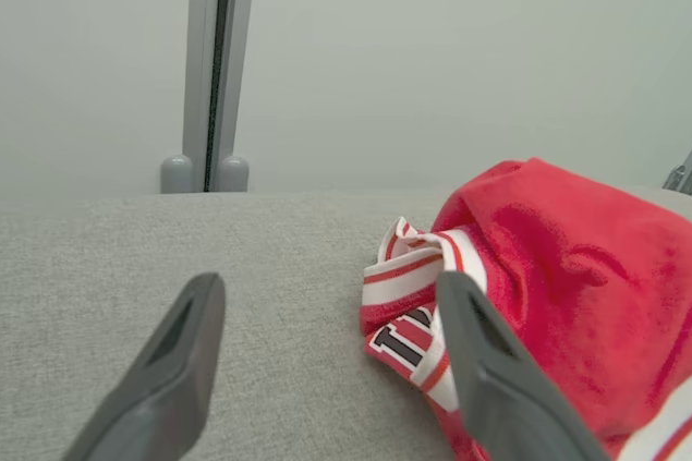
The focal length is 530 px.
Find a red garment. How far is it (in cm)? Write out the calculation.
Position in the image: (630, 303)
Edges: (458, 190), (674, 457)
Size in the image = sqrt((674 - 458)^2 + (457 - 190)^2) = 343 px
Real size: about 12.5 cm
Distance = focal length * real size / size in the image = 530 * 12.5 / 343 = 19.3 cm
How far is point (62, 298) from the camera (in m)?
0.24
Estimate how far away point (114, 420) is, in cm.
7.0
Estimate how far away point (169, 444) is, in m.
0.07
